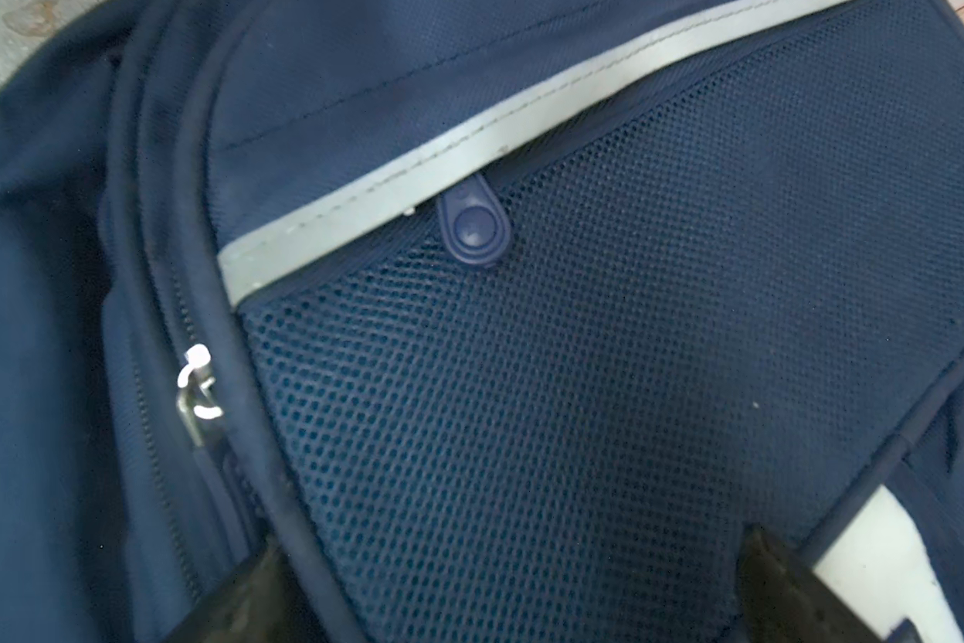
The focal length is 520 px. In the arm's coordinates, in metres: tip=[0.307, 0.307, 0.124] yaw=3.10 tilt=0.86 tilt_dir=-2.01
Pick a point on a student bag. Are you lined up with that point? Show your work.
Student bag: pixel (613, 366)
Spot straight below the gripper: (513, 554)
Offset right in the picture ≈ 0.020 m
Offset up in the picture ≈ 0.032 m
Picture right, in the arm's axes = (cos(yaw), sin(yaw)) = (cos(3.10), sin(3.10)) = (-0.999, 0.042)
Picture up, in the arm's axes = (-sin(yaw), cos(yaw)) = (-0.042, -0.999)
Move = offset right * picture right + offset up * picture up = 0.020 * (-0.999, 0.042) + 0.032 * (-0.042, -0.999) = (-0.021, -0.031) m
Target = tip + move = (0.307, 0.307) + (-0.021, -0.031) = (0.286, 0.276) m
Distance to move = sqrt((-0.021)^2 + (-0.031)^2) = 0.037 m
Lined up (within 0.02 m)? 0.037 >= 0.02, so no
